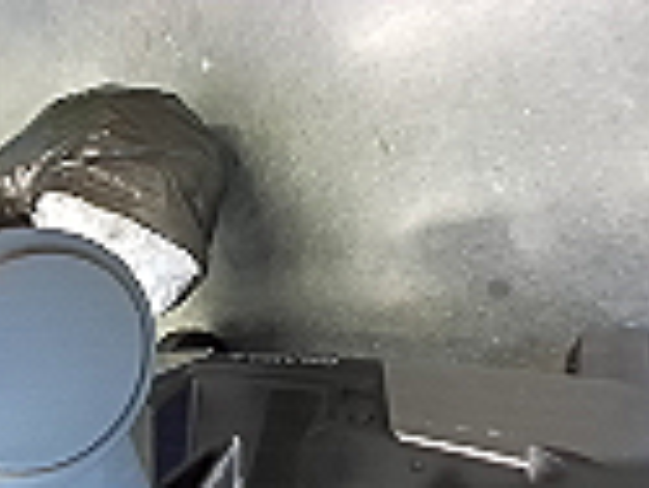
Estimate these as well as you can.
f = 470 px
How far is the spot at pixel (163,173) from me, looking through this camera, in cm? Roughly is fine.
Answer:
It's roughly 52 cm from the lens.
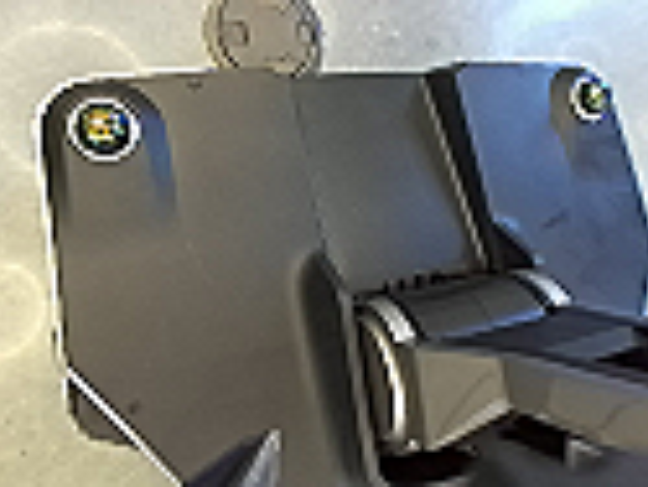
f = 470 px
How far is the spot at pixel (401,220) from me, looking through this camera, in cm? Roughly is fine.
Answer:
It's roughly 51 cm from the lens.
